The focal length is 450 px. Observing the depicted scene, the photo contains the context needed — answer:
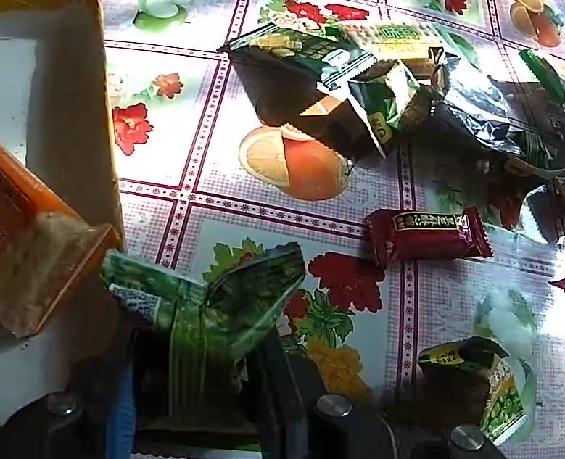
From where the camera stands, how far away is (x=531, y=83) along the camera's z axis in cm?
34.9

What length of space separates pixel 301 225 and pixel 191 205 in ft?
0.191

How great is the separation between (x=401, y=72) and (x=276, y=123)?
0.302 feet

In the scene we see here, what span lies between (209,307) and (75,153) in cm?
17.2

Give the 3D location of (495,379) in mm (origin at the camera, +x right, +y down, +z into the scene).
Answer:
(97, 65, 174)

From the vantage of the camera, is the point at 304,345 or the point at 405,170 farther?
the point at 405,170

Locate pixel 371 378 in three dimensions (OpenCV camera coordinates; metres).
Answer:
(0.043, 0.069, 0.197)

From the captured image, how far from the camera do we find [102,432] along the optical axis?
69 millimetres

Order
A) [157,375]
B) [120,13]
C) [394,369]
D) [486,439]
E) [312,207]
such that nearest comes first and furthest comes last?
1. [486,439]
2. [157,375]
3. [394,369]
4. [312,207]
5. [120,13]

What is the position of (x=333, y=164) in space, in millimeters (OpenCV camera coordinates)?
(31, -38, 259)

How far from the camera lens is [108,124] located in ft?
0.650

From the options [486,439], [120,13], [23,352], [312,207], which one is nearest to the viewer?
[486,439]

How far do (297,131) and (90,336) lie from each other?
16.8 cm

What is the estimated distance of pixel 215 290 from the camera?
0.105 meters

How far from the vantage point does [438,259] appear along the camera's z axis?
0.237 m

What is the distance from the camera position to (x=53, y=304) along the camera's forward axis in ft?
0.555

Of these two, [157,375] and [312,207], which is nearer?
[157,375]

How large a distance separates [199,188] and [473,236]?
6.12 inches

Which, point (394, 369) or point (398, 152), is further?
point (398, 152)

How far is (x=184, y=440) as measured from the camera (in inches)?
4.10

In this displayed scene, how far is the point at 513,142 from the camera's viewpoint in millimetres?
266

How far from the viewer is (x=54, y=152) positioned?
0.227 meters

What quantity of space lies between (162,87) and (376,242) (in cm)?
16.5
